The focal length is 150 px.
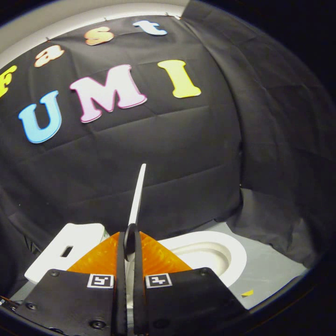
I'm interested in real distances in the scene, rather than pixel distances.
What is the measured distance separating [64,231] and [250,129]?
1.074m

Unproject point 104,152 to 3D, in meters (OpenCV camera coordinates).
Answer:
(-0.303, -0.088, 0.694)

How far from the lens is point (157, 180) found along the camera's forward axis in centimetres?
77.6

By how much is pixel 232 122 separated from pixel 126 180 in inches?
27.90

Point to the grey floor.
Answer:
(267, 270)

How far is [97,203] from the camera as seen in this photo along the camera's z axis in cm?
74.6

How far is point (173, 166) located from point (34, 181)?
80.9 cm

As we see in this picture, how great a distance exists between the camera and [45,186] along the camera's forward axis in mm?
656

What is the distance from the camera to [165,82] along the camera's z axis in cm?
68.9

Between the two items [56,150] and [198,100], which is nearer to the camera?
[56,150]

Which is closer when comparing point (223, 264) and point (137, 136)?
point (223, 264)

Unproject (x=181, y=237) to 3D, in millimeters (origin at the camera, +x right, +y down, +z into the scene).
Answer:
(58, 281, 499)

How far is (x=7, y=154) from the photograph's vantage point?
1.804 feet

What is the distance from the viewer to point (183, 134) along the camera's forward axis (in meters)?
0.755

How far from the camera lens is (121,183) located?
745 millimetres

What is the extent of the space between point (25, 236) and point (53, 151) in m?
0.772

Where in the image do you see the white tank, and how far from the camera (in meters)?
(66, 255), 0.295 meters

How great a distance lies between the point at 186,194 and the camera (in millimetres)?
836
